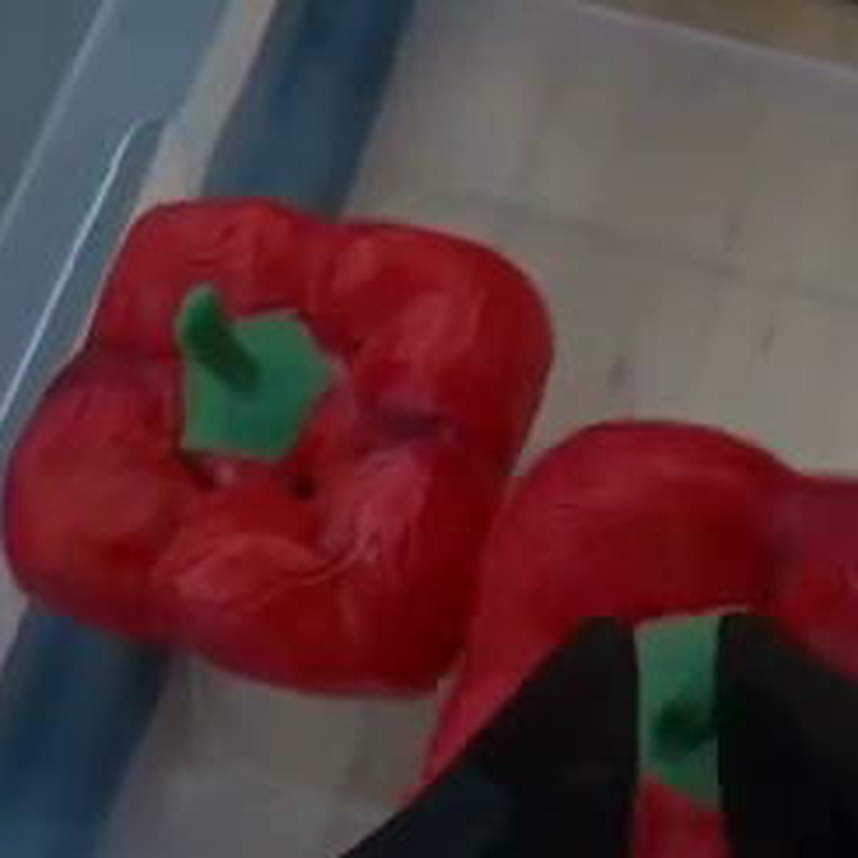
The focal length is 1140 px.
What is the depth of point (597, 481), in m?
0.116
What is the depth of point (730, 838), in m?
0.098
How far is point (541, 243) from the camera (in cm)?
19.9
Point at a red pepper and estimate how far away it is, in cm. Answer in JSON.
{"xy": [278, 429], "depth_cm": 12.3}
